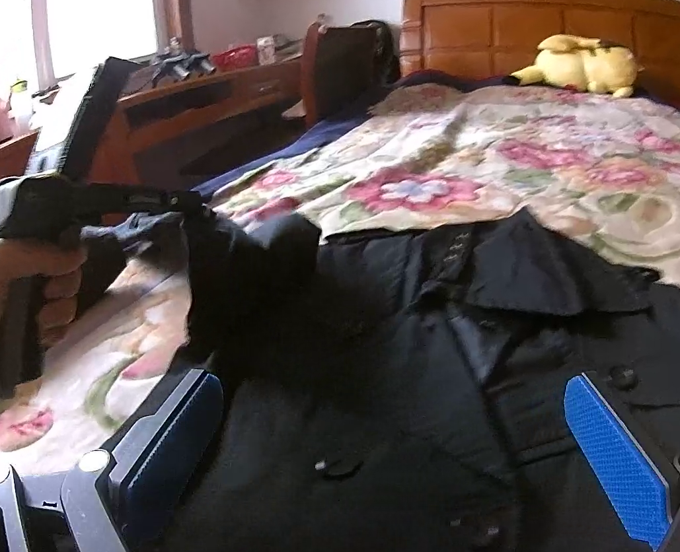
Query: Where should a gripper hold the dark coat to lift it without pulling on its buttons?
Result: By the collar or shoulders
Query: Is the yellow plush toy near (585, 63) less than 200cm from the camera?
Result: yep
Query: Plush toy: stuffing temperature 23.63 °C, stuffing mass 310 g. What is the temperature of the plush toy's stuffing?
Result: 23.63 °C
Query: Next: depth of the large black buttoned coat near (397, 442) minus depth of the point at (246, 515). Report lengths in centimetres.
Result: roughly 3.5cm
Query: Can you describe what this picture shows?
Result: A gripper with blue pads reaches over a dark garment spread on a bed, with another hand-held gripper at the left and a yellow plush toy near the headboard.
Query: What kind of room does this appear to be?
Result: A bedroom
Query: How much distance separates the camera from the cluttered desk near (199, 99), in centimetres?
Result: roughly 132.6cm
